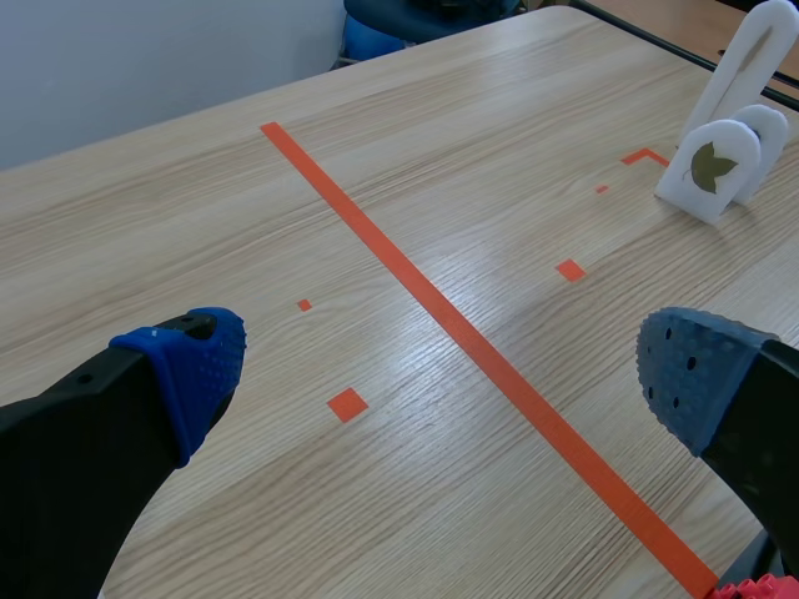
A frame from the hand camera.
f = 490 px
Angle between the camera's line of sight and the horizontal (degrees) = 52
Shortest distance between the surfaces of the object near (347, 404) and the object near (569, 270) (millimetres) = 199
